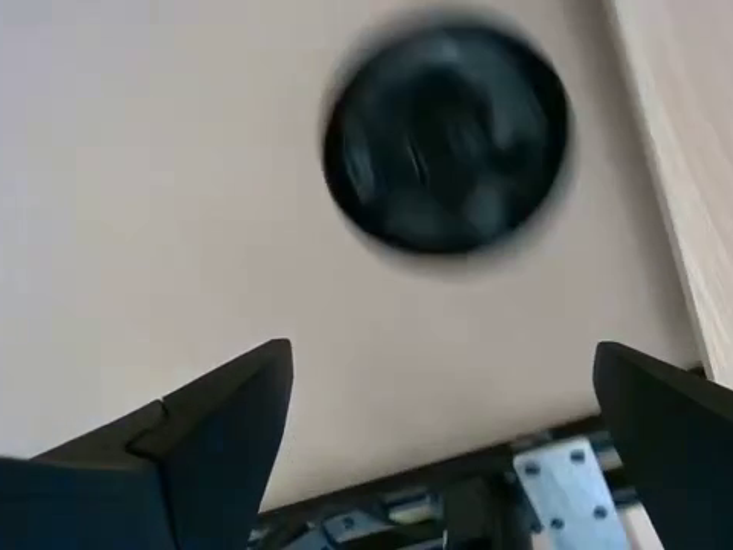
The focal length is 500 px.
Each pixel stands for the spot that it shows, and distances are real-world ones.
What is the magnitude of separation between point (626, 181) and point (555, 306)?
0.218 ft

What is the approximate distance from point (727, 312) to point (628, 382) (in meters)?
0.19

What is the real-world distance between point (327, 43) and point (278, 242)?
0.310ft

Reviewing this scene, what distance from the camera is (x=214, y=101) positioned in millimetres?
232

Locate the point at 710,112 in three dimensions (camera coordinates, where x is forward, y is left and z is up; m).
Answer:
(0.191, -0.141, 0.066)

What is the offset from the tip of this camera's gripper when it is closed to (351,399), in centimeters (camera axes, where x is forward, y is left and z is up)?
(17.2, 2.6, -5.1)

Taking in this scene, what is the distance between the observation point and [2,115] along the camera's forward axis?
0.26 meters

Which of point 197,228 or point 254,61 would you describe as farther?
point 197,228

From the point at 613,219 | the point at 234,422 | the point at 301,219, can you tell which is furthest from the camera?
the point at 301,219

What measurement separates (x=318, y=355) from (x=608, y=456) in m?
0.15

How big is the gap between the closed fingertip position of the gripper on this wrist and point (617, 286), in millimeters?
155

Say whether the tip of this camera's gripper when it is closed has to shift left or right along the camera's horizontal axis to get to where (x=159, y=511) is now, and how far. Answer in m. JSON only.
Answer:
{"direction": "left", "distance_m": 0.042}

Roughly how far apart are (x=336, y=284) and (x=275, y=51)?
0.365ft

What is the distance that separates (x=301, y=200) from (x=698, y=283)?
194 mm

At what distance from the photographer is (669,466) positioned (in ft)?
0.26

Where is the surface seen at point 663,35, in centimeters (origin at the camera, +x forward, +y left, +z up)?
(18.2, -11.5, 9.2)

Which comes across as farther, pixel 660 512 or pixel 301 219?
pixel 301 219

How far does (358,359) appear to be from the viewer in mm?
269

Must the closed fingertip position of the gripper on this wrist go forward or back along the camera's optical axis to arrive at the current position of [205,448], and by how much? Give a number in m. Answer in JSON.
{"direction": "back", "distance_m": 0.038}

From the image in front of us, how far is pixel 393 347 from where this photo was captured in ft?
0.86

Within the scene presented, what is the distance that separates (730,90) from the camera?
0.613 feet

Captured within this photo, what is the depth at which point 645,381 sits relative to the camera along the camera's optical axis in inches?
3.31

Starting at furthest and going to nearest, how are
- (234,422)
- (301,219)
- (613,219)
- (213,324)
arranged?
(213,324), (301,219), (613,219), (234,422)

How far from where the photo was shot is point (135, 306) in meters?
0.29

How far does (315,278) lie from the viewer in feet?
0.83

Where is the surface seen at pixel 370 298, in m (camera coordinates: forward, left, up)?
(0.253, -0.003, -0.012)

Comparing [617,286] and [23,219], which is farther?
[23,219]
